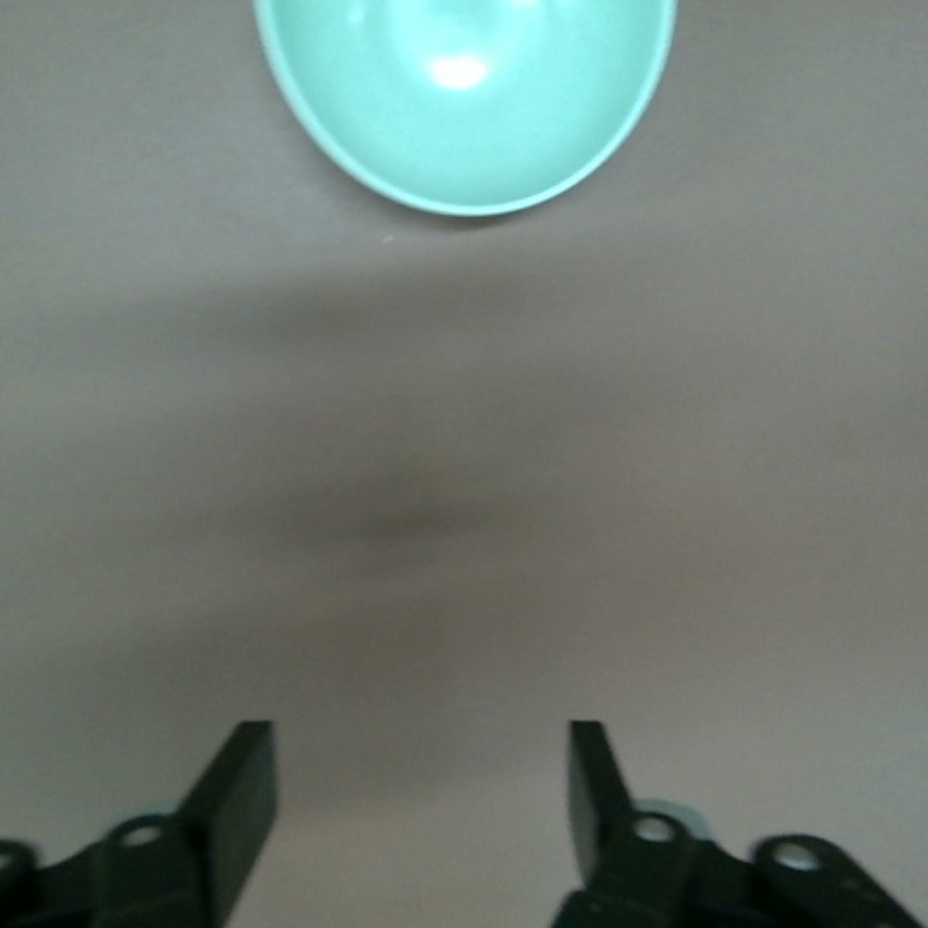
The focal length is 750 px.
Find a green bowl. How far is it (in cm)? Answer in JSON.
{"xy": [468, 95], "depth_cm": 28.9}
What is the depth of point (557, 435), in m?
0.349
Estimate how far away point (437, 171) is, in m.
0.279
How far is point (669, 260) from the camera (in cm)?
32.9
